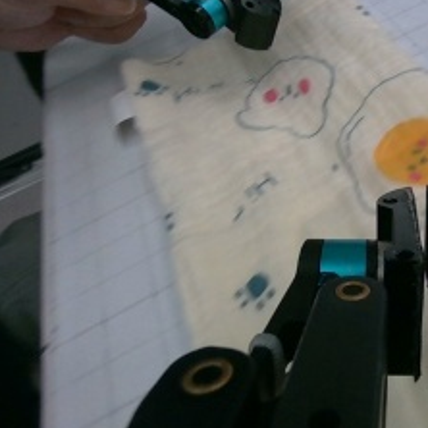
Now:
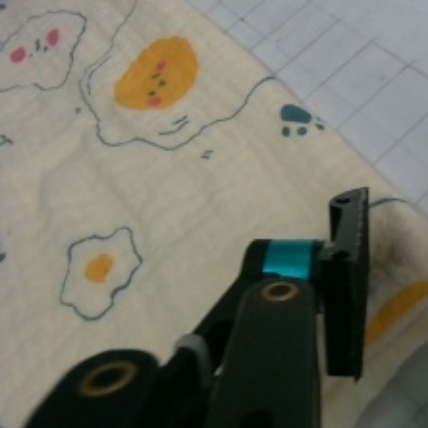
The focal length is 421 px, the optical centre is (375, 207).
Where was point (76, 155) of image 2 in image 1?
[334, 209]
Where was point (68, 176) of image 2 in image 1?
[328, 228]
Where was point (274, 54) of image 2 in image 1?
out of view
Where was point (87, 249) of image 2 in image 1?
hidden
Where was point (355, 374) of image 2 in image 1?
on the gripper
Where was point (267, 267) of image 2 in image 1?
on the gripper
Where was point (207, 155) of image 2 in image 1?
out of view
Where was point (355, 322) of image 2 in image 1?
on the gripper
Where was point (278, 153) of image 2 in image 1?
out of view
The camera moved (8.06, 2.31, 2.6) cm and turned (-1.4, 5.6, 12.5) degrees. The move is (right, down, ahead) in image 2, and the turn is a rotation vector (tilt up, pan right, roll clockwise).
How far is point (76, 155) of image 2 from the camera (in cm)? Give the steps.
Match in image 1: (334, 209)
Lens distortion: small
Corrected for the turn = (334, 209) rotated by (1.4, -5.6, -12.5) degrees = (293, 212)
Shift in x = 293 - 76 = 217 px
Pixels from centre = 293 - 375 = -82 px
Depth = (focal length * move right - pixels from centre * move ahead) / shift = (421 * 8.06 - (-82) * 2.6) / 217 = (3393.26 - (-213.2)) / 217 = 3606.46 / 217 = 16.6 cm
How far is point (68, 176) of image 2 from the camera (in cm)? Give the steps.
Match in image 1: (328, 228)
Lens distortion: small
Corrected for the turn = (328, 228) rotated by (1.4, -5.6, -12.5) degrees = (291, 232)
Shift in x = 291 - 68 = 223 px
Pixels from centre = 291 - 375 = -84 px
Depth = (focal length * move right - pixels from centre * move ahead) / shift = (421 * 8.06 - (-84) * 2.6) / 223 = (3393.26 - (-218.4)) / 223 = 3611.66 / 223 = 16.2 cm
